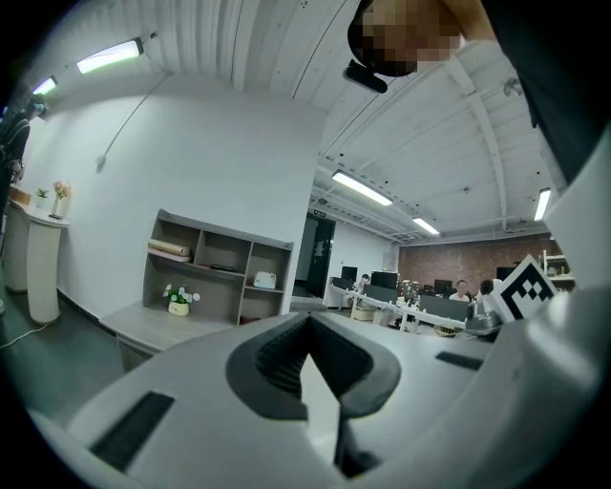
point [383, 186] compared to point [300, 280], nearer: point [383, 186]
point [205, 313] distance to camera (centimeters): 76
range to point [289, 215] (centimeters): 103
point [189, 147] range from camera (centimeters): 75
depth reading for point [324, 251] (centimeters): 406
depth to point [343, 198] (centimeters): 295
